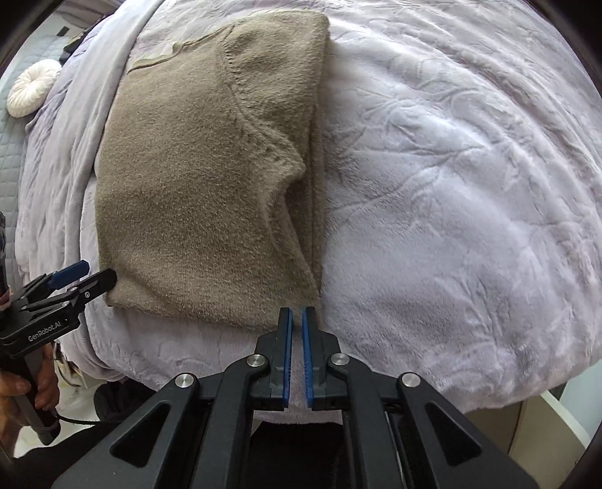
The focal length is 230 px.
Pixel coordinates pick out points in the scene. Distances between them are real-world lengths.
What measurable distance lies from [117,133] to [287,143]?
0.548 ft

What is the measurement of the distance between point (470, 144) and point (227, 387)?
0.576ft

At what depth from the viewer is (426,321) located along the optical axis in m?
0.107

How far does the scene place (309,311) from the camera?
111 mm

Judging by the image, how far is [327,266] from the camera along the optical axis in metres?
0.128

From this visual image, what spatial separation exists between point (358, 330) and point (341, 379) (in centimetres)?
5.4

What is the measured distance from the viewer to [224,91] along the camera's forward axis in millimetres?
113

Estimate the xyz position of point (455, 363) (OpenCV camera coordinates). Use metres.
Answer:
(0.091, 0.059, 0.098)

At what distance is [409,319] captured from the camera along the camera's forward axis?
110 mm

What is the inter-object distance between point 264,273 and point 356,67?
0.161 m

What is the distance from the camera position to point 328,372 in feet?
0.239

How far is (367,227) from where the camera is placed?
0.402 feet

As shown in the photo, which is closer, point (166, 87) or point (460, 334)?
point (460, 334)

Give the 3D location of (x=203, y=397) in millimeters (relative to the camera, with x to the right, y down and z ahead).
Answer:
(-30, 45, 61)

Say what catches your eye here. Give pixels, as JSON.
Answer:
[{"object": "round white ruffled cushion", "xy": [31, 88]}, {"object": "grey quilted cover", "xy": [9, 157]}]

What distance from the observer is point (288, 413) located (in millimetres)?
139

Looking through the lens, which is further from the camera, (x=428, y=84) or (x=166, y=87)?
(x=166, y=87)
